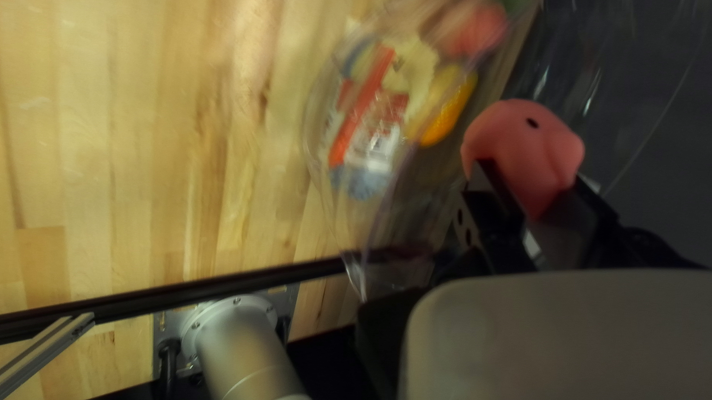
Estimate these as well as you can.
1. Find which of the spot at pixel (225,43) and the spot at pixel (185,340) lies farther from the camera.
The spot at pixel (185,340)
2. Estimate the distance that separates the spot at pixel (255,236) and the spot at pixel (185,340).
16.1 cm
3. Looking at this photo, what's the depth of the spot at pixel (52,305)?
39.3 cm
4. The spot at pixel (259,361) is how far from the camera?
44.4 cm
